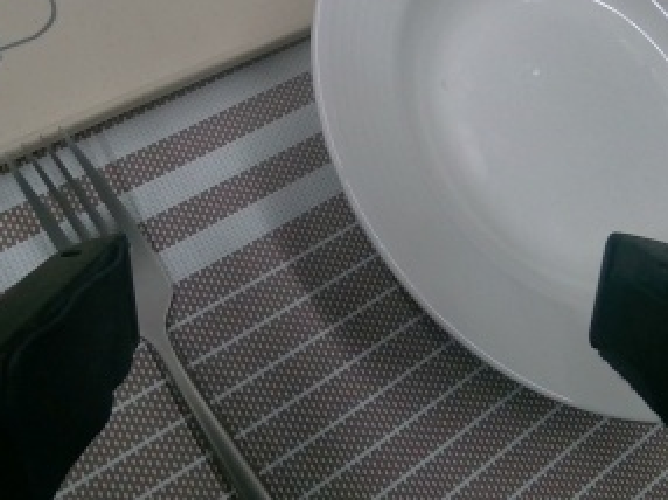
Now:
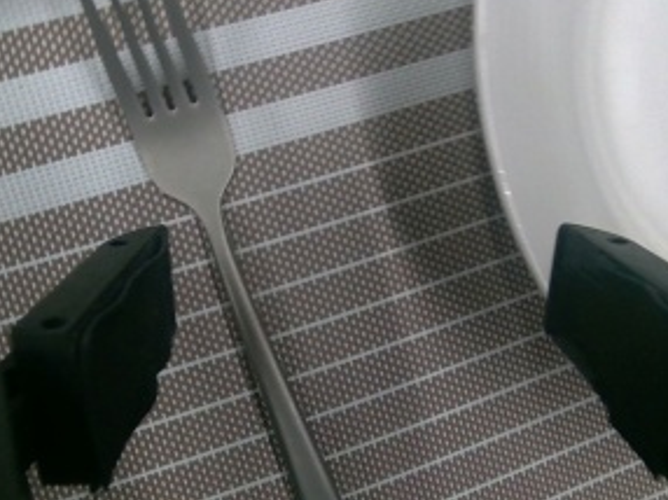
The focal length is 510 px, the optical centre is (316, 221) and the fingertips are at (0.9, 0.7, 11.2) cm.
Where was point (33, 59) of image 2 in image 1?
out of view
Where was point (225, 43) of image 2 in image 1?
[146, 197]
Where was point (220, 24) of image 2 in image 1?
[140, 184]
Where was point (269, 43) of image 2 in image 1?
[182, 189]
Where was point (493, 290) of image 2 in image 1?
[421, 344]
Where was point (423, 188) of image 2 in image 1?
[336, 272]
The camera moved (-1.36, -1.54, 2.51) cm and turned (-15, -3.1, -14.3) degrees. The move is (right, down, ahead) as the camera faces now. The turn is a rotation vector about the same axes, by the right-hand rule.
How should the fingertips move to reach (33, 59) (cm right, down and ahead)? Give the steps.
Match in image 1: out of view, so can't triangulate
Estimated depth ~ 12.7 cm
Right of the camera = (x - centre x) * depth / focal length = (33 - 316) * 12.7 / 510 = -7.0 cm
Down from the camera = (y - centre y) * depth / focal length = (59 - 221) * 12.7 / 510 = -4.0 cm
Offset = (right, down, depth) - fingertips = (-7.0, -4.0, 12.7) - (0.9, 0.7, 11.2) = (-7.9, -4.7, 1.5) cm
If I closed now, would that point be between the fingertips? no
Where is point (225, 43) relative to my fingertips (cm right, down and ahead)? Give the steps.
Match in image 1: (146, 197)
Lens distortion: small
With the camera's turn undone = (146, 197) rotated by (15, 3.1, 14.3) degrees = (196, 21)
Disparity in x = 196 - 225 = -29 px
Pixels from centre = 196 - 316 = -120 px
Depth = (focal length * move right - pixels from centre * move ahead) / disparity = (510 * (-1.36) - (-120) * 2.51) / (-29) = (-693.6 - (-301.2)) / (-29) = -392.4 / (-29) = 13.5 cm
Right of the camera = (x - centre x) * depth / focal length = (225 - 316) * 13.5 / 510 = -2.4 cm
Down from the camera = (y - centre y) * depth / focal length = (43 - 221) * 13.5 / 510 = -4.7 cm
Offset = (right, down, depth) - fingertips = (-2.4, -4.7, 13.5) - (0.9, 0.7, 11.2) = (-3.3, -5.4, 2.3) cm
If I closed now, would that point be between the fingertips? no
